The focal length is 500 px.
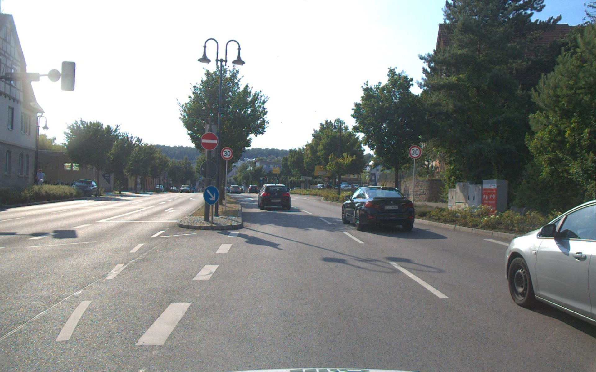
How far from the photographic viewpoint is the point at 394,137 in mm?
24719

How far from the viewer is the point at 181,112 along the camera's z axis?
1164 inches

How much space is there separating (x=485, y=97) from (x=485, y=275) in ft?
62.1

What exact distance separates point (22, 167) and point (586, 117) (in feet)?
124

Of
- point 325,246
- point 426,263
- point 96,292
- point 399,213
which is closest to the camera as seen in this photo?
point 96,292

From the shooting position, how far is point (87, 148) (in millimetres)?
48925

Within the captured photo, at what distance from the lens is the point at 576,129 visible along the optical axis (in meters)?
17.1

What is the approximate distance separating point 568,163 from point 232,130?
1737cm

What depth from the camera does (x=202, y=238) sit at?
13.3m

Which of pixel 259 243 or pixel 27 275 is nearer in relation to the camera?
pixel 27 275

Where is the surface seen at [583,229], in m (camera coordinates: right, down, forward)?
(3.00, 0.48, 5.35)

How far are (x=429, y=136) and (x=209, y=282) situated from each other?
21.4 meters

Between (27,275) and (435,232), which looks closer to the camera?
(27,275)

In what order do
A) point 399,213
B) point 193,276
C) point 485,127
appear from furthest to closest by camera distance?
point 485,127
point 399,213
point 193,276

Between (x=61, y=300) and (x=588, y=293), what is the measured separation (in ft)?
19.8

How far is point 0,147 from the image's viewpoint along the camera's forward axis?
110 feet

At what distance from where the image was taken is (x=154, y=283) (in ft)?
24.6

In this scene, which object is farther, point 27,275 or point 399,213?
point 399,213

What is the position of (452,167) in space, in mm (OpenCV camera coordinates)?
(8390, -833, 28118)

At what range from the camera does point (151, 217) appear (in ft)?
70.6

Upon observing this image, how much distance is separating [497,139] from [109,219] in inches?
683

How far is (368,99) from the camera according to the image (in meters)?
27.0

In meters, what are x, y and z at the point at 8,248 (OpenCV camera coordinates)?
(-6.66, 1.41, 11.33)
